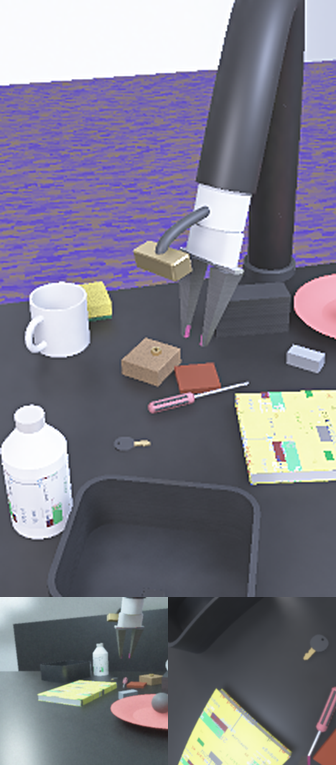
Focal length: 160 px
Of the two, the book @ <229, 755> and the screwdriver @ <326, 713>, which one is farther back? The book
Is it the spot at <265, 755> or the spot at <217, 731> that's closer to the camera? The spot at <265, 755>
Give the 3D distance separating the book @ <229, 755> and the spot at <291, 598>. 26.7 cm
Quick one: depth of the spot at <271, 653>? 23.2 cm
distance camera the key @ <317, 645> 20.4 cm
